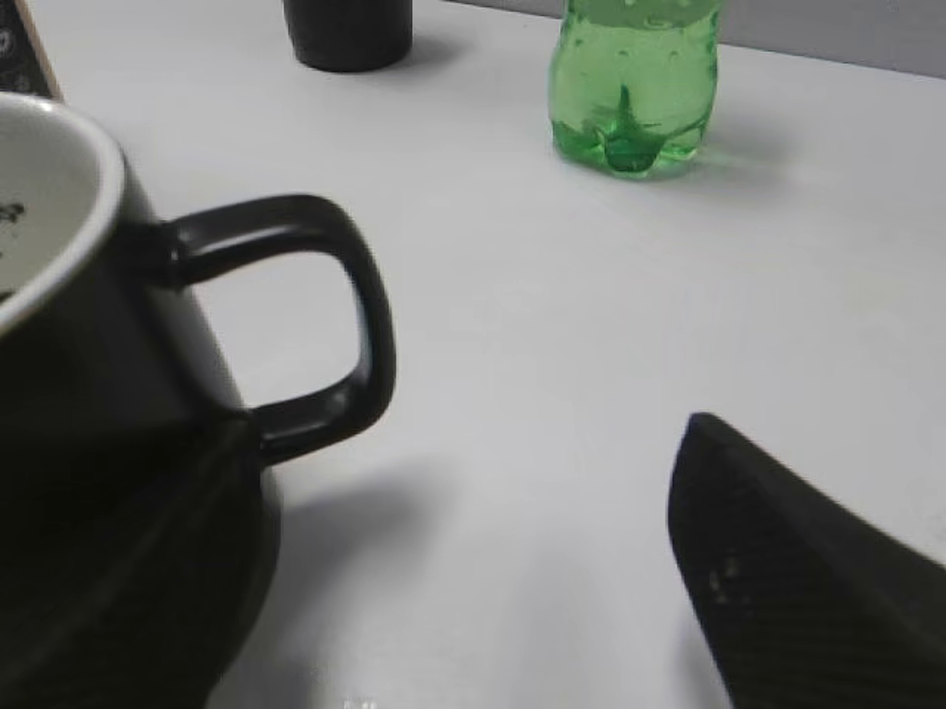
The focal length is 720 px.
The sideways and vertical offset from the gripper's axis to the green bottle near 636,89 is 6.1 cm right and 4.4 cm up.
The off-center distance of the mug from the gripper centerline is 4.8 cm left.
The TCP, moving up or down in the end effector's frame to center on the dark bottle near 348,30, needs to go 5.9 cm up.
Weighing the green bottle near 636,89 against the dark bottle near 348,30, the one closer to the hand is the green bottle.
